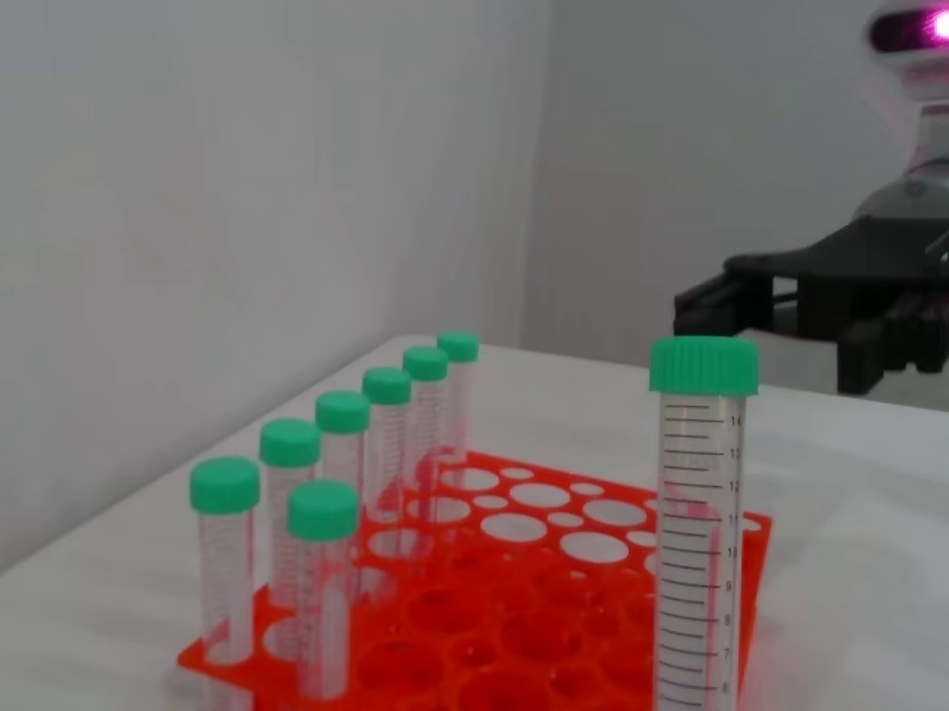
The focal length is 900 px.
### Find the true width of the green cap located at (321,507). Use a full sentence.
The span of the green cap located at (321,507) from edge to edge is 20 mm.

